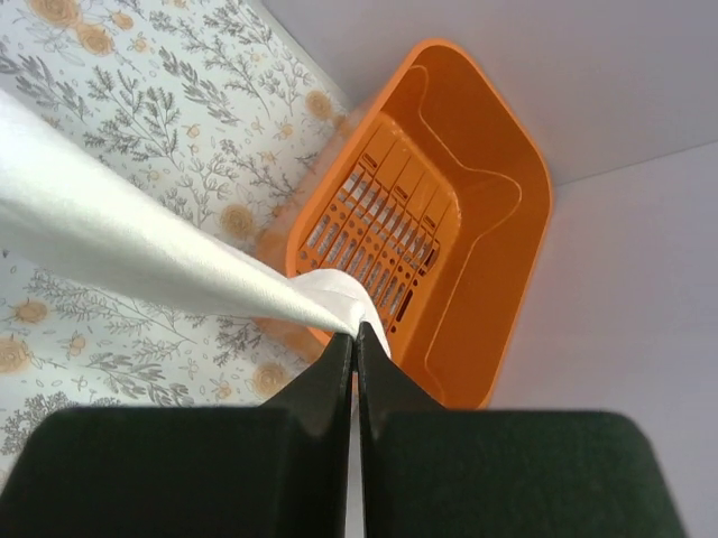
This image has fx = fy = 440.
- range to the point at (5, 319): 36.5 centimeters
- closer one (the point at (697, 45), the point at (438, 283)): The point at (697, 45)
- the point at (34, 291) z distance from camera: 37.9 centimeters
- the point at (523, 212) depth estimate: 59.7 centimeters
- the point at (290, 109) depth estimate: 55.4 centimeters
- the point at (638, 29) distance from viewpoint: 41.7 centimeters
